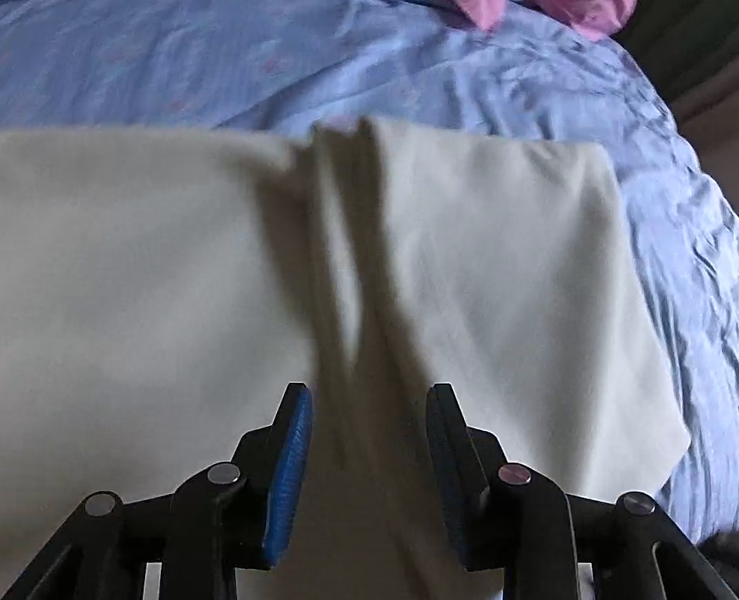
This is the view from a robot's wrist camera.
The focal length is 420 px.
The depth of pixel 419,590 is 146 mm.
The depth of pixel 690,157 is 543 mm.
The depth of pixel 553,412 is 173 mm.
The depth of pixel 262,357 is 172 mm.
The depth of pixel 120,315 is 151 mm.
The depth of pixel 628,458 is 194 mm.
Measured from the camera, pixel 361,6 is 303 mm away.
